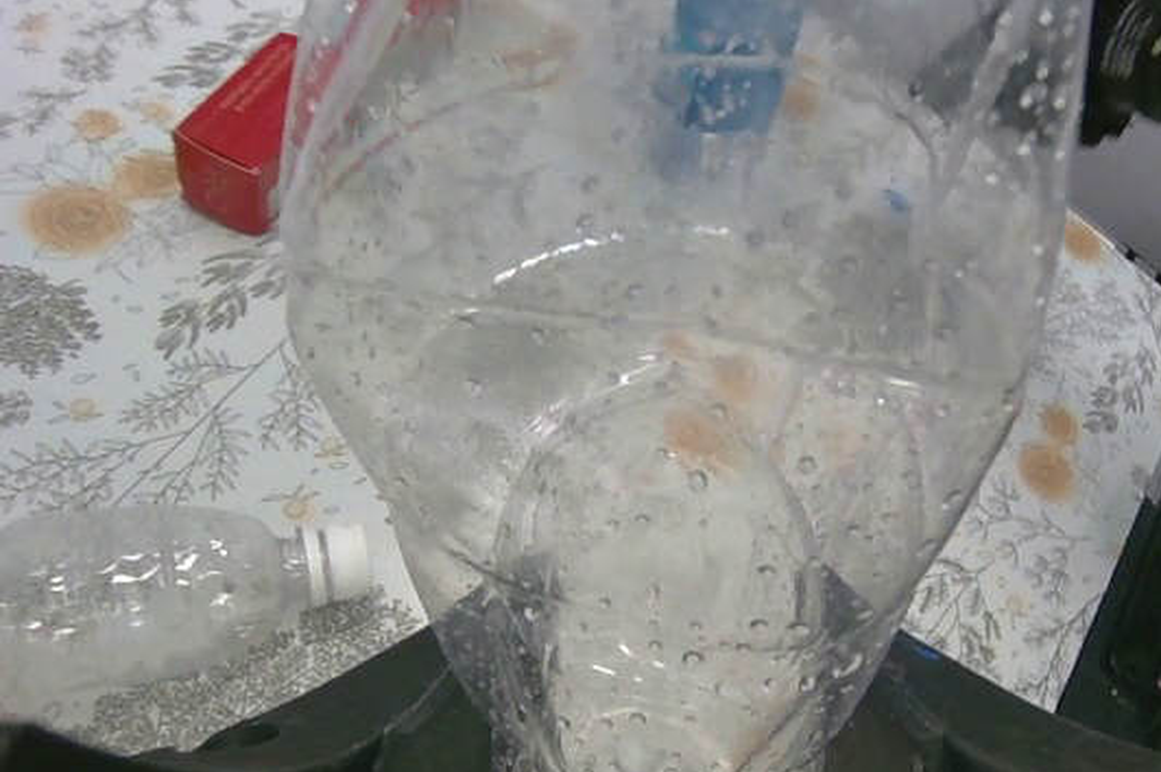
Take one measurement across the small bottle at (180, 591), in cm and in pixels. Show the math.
Real span ≈ 5.7 cm
Edge pixels: (173, 509), (188, 670)
Span in the image = √((188 - 173)² + (670 - 509)²) = 162 px
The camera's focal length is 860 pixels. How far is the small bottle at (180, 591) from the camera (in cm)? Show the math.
Depth = focal length · real span / span in the image = 860 · 5.7 / 162 = 30.3 cm
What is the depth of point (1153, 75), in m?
0.366
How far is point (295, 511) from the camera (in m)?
0.367
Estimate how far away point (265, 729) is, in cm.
7.7
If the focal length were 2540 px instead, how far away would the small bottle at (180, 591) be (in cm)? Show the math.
Depth = focal length · real span / span in the image = 2540 · 5.7 / 162 = 89.4 cm
